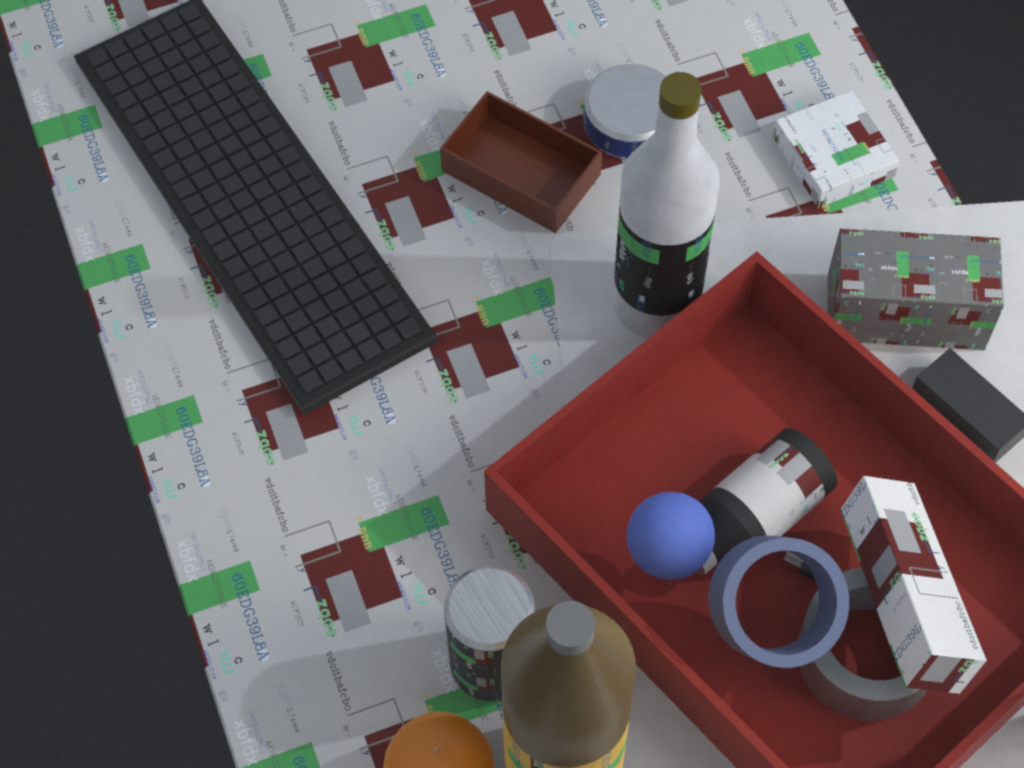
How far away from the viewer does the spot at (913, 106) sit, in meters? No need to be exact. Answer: Approximately 2.8m
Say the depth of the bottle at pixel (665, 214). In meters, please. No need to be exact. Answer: Approximately 1.4m
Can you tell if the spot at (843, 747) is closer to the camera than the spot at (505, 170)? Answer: Yes
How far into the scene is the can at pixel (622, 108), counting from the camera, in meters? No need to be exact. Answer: Approximately 1.7m
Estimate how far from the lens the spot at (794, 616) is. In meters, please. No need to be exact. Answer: Approximately 1.5m
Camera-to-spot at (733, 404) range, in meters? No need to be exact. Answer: Approximately 1.6m
